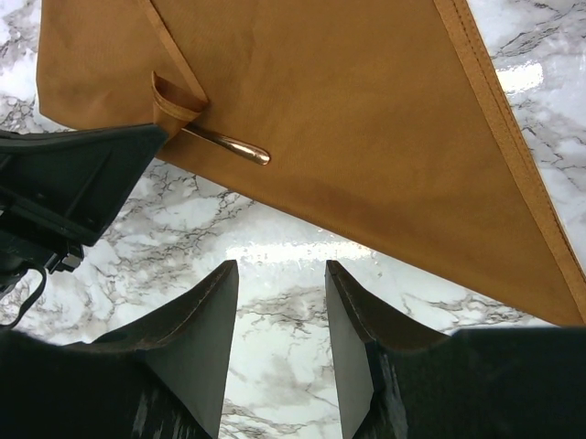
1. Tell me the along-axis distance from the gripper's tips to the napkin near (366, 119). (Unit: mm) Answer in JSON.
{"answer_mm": 121}
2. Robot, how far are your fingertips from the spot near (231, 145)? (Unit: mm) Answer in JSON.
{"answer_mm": 154}
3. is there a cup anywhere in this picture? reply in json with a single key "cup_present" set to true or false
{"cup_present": false}
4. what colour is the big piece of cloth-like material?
it's brown.
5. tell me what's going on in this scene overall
a large sheet of brown material with stitched edges lies on a marble-patterned surface, with part of it folded up and a shiny metal handle-like piece sticking out from the fold. a black gripper is coming in from the left near the fold, and two more dark gripper fingers are visible at the bottom.
